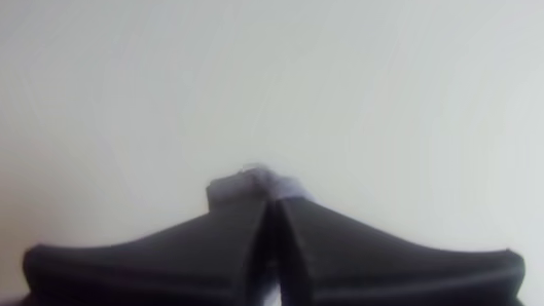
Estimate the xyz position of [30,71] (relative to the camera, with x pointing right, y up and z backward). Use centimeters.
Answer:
(-52.1, 15.8, -61.5)

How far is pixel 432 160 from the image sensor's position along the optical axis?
1.582ft

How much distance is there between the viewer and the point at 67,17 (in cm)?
60.1

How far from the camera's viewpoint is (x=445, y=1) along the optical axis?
481mm

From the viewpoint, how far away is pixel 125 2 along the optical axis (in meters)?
0.576

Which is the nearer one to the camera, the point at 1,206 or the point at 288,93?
the point at 288,93

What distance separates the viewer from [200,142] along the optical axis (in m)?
0.541

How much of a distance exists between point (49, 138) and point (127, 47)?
0.799 ft

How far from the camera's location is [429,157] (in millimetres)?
483

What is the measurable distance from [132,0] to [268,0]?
0.262 metres

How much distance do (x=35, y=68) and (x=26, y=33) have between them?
0.344 feet

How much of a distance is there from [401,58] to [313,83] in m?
0.141

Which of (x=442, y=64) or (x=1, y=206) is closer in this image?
(x=442, y=64)

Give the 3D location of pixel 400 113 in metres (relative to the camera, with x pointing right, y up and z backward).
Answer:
(0.188, 0.055, -0.492)

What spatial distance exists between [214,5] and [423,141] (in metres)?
0.396

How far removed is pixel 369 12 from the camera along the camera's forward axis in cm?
50.2

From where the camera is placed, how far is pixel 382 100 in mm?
497

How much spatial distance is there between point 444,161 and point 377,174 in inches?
4.10

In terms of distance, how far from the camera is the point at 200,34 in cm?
54.7

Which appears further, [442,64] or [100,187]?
[100,187]

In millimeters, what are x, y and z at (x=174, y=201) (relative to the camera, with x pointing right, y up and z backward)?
(-154, -80, -544)
